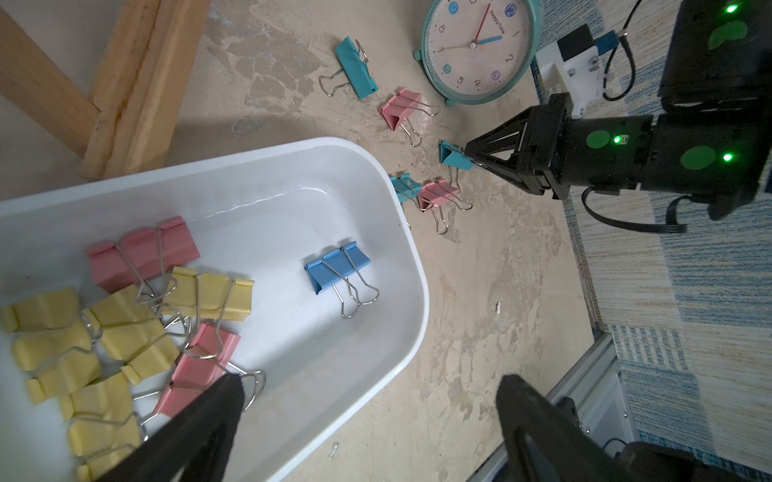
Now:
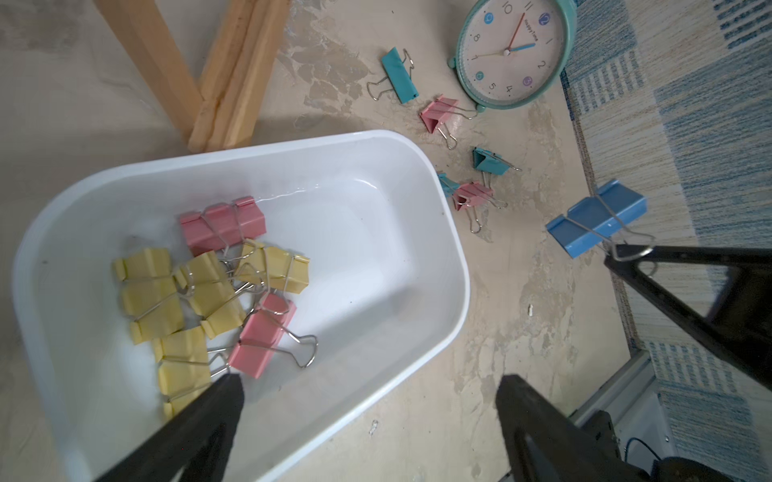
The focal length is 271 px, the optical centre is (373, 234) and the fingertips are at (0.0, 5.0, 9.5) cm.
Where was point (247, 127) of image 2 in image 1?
[160, 141]
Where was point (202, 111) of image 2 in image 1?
[97, 125]
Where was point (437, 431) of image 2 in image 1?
[402, 443]
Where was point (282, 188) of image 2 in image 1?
[218, 204]
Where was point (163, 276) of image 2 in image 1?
[63, 326]
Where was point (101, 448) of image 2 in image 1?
out of view
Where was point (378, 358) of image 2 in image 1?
[332, 384]
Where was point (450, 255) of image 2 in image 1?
[408, 267]
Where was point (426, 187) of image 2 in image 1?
[382, 197]
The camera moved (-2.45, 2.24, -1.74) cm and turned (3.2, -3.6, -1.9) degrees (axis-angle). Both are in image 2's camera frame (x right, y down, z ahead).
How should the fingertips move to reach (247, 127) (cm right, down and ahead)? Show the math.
Match in image 1: (160, 141)
Lens distortion: small
Corrected for the turn = (160, 141) rotated by (-3.2, 3.6, 1.9) degrees = (192, 155)
Shift in x = 192 − 247 = -55 px
Pixels from centre = 192 − 373 = -181 px
Depth = (focal length × move right − pixels from centre × move ahead) / shift = (271 × (-2.45) − (-181) × (-1.74)) / (-55) = (-663.95 − 314.94) / (-55) = -978.89 / (-55) = 17.8 cm
Right of the camera ≈ -8.3 cm
Down from the camera ≈ -6.6 cm
From the fingertips = (right, down, depth) − fingertips = (-8.3, -6.6, 17.8) − (0.0, 5.0, 9.5) = (-8.3, -11.6, 8.3) cm
Would the fingertips close on that exact spot? no
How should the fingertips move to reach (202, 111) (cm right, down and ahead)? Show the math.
Match in image 1: (97, 125)
Lens distortion: small
Corrected for the turn = (97, 125) rotated by (-3.2, 3.6, 1.9) degrees = (138, 140)
Shift in x = 138 − 202 = -64 px
Pixels from centre = 138 − 373 = -235 px
Depth = (focal length × move right − pixels from centre × move ahead) / shift = (271 × (-2.45) − (-235) × (-1.74)) / (-64) = (-663.95 − 408.9) / (-64) = -1072.85 / (-64) = 16.8 cm
Right of the camera ≈ -10.7 cm
Down from the camera ≈ -7.1 cm
From the fingertips = (right, down, depth) − fingertips = (-10.7, -7.1, 16.8) − (0.0, 5.0, 9.5) = (-10.7, -12.1, 7.3) cm
Would the fingertips close on that exact spot? no
